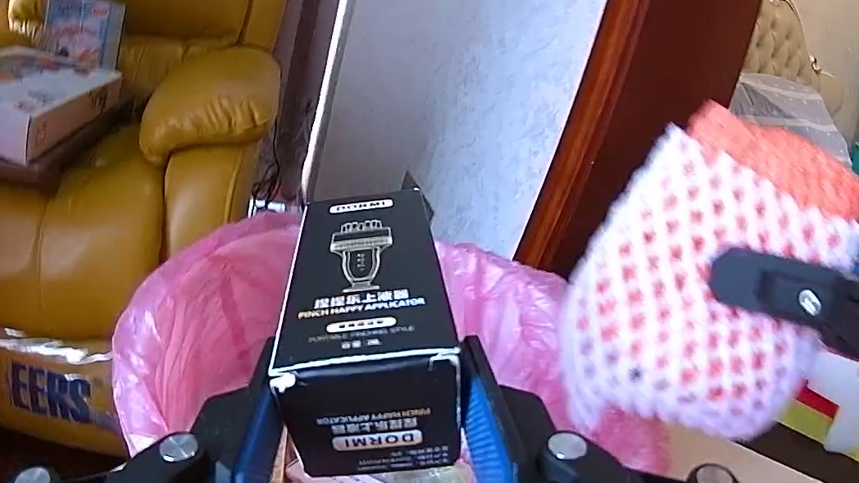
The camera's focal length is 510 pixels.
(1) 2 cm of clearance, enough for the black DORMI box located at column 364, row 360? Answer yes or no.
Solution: no
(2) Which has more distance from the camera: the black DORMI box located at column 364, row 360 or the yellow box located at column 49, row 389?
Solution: yellow box
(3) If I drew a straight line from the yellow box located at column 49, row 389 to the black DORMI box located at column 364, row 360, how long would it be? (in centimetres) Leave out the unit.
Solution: 81.2
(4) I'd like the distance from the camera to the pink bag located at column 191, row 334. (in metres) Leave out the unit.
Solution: 0.217
